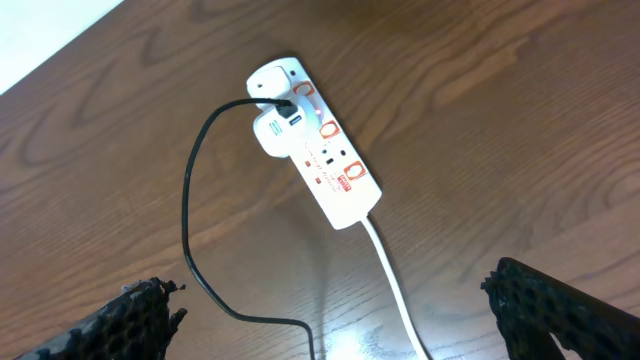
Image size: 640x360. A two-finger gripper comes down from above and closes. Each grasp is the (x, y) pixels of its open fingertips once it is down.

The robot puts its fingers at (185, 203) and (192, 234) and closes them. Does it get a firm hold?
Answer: No

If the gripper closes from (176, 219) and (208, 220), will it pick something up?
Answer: Yes

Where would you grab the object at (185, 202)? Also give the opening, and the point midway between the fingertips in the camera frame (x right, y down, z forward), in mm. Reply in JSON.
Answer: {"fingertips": [[176, 209], [197, 207]], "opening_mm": 30, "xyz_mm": [-163, 38, 408]}

